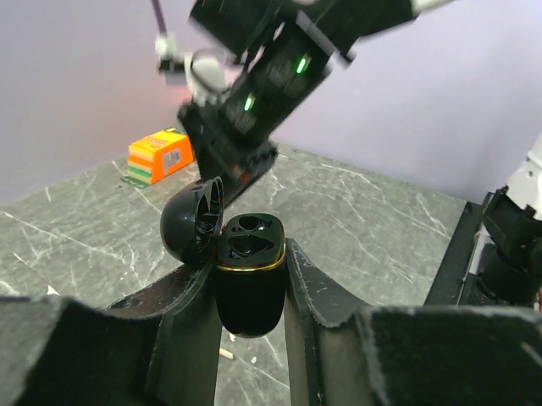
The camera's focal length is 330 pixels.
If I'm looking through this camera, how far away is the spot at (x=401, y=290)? That's 45.9 centimeters.
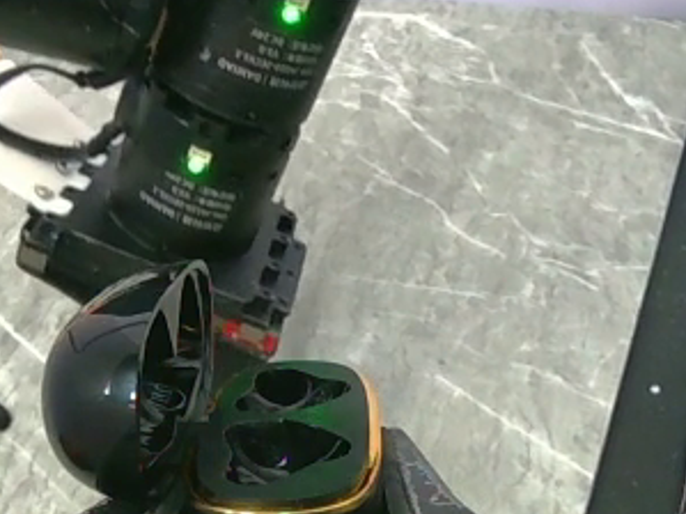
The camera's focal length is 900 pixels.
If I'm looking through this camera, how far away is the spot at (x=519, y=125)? That's 59.6 centimeters.
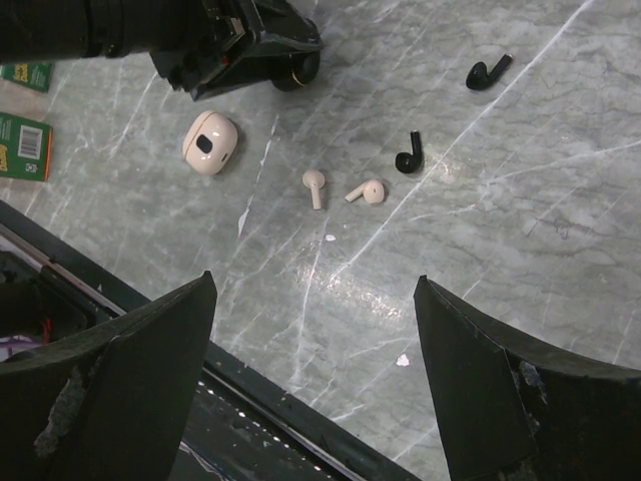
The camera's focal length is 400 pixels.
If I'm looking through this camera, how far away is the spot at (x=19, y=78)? That's 45.9 centimeters.
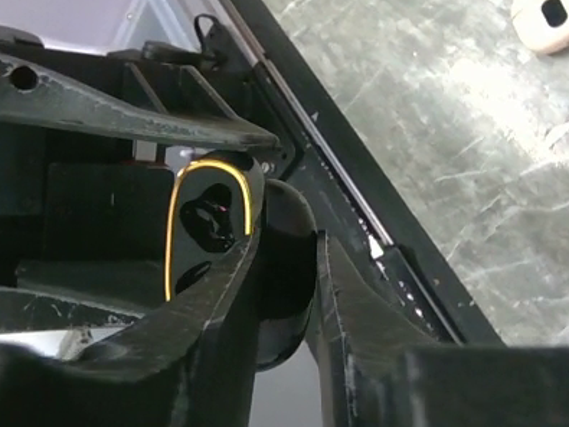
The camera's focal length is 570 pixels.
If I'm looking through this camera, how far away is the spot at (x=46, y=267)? That's 20.5 centimeters.
